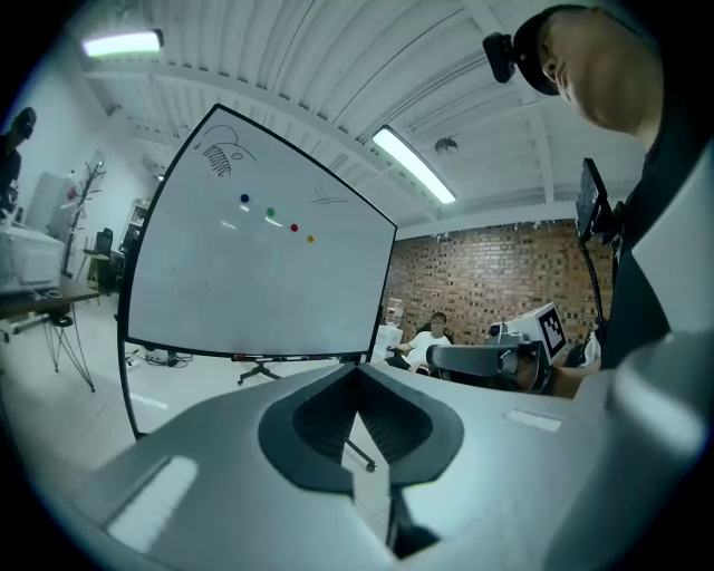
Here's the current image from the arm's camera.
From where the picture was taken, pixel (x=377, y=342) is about 7.8 ft away.
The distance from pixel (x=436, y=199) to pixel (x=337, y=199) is 7.7 ft.
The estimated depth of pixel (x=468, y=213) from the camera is 7.2 ft.
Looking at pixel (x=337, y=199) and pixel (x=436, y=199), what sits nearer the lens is pixel (x=337, y=199).
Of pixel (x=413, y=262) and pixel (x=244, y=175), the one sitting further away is pixel (x=413, y=262).
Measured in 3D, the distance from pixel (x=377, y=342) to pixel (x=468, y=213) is 7.8 ft.
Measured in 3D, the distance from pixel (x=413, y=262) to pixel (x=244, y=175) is 8.9 ft.
